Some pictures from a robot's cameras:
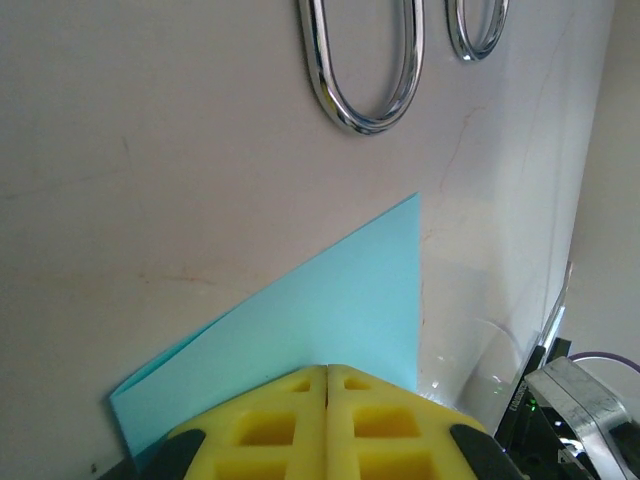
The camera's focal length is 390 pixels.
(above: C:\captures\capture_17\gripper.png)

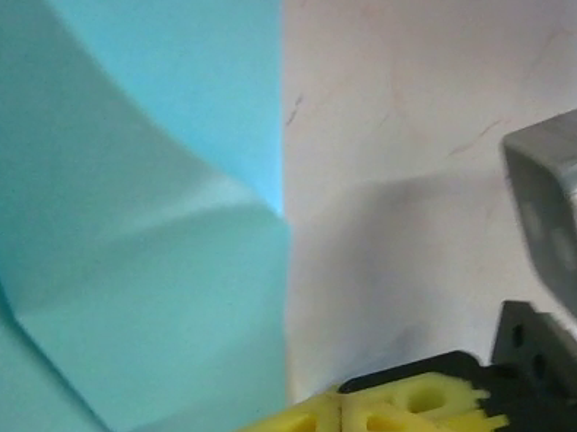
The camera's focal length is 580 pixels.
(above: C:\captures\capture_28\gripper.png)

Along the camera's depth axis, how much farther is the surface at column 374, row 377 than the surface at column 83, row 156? 56 mm
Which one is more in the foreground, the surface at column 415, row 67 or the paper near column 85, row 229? the paper near column 85, row 229
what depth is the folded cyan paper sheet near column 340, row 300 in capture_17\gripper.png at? 101 mm
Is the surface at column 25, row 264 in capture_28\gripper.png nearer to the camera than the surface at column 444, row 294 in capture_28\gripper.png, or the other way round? the surface at column 25, row 264 in capture_28\gripper.png
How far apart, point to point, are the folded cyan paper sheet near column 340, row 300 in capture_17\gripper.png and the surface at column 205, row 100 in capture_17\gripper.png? 60 mm
